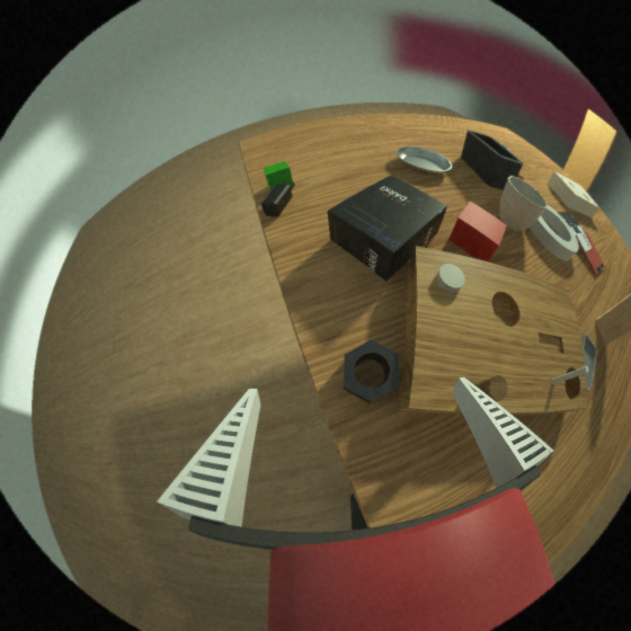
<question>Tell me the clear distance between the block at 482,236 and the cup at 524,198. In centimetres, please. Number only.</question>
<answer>5.3</answer>
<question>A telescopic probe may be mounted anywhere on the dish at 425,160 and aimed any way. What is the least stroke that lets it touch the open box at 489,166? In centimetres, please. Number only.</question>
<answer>6.8</answer>
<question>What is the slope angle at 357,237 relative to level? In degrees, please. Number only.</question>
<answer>89</answer>
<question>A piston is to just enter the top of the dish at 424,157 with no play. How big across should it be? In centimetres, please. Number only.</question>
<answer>9.0</answer>
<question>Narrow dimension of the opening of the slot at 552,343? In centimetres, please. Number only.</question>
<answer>1.6</answer>
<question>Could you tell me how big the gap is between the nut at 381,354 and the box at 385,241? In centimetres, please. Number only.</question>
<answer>6.5</answer>
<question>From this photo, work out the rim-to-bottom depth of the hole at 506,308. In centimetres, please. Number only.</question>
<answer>1.0</answer>
